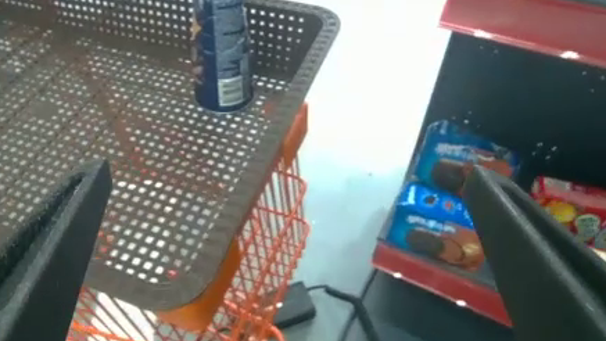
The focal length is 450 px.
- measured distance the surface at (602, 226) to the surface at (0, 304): 0.774 meters
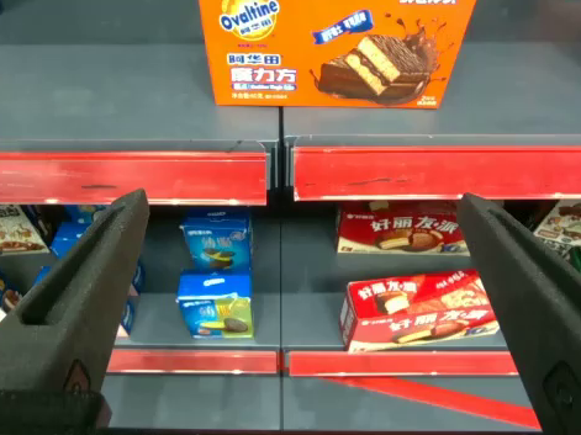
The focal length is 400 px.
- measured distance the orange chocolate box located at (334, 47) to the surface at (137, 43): 0.195 meters
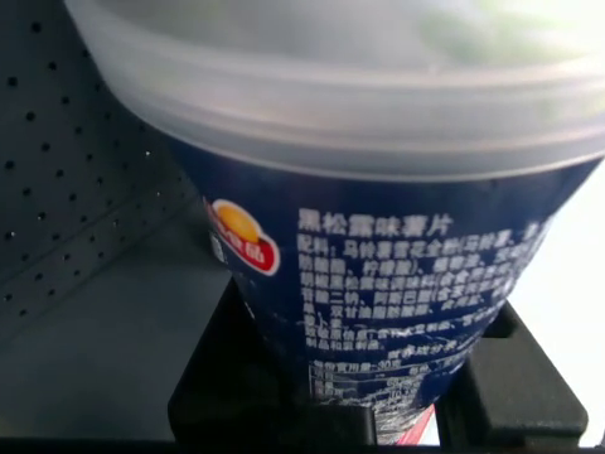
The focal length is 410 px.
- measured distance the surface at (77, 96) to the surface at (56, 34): 0.041 meters
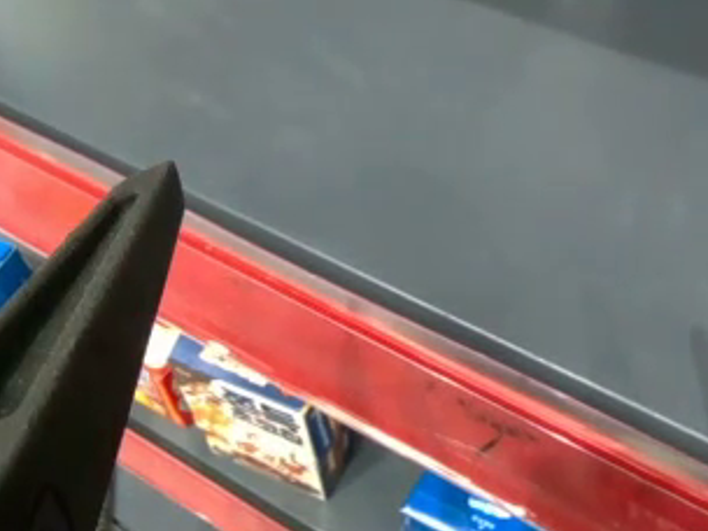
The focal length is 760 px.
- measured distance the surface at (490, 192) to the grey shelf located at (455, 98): 0.045 meters
